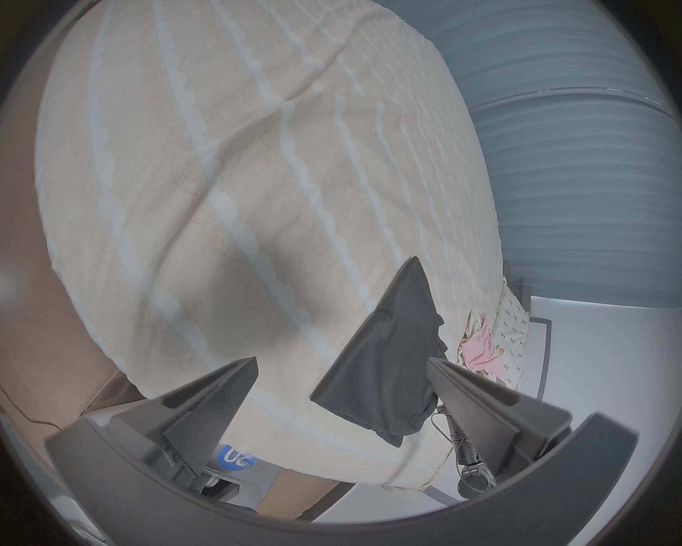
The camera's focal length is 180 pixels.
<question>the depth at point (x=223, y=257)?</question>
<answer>120 millimeters</answer>
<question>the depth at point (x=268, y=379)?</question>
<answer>143 millimeters</answer>
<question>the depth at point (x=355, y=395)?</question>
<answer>199 millimeters</answer>
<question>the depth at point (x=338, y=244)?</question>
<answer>186 millimeters</answer>
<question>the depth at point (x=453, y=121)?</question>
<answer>446 millimeters</answer>
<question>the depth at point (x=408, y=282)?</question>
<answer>250 millimeters</answer>
